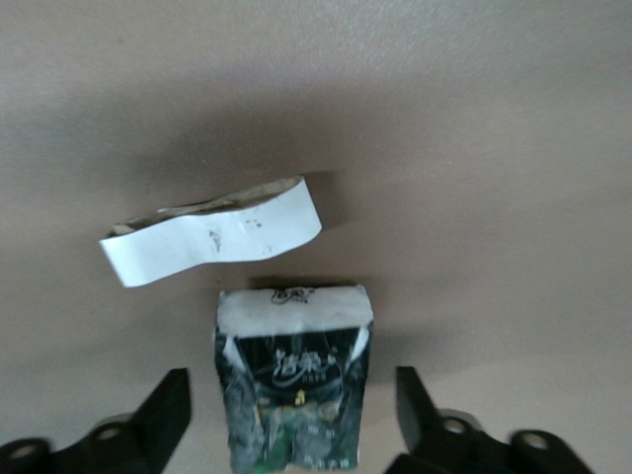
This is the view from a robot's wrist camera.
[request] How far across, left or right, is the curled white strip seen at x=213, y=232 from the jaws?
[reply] 2.2 centimeters to the left
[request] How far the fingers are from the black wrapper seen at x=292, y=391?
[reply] 3.7 centimeters
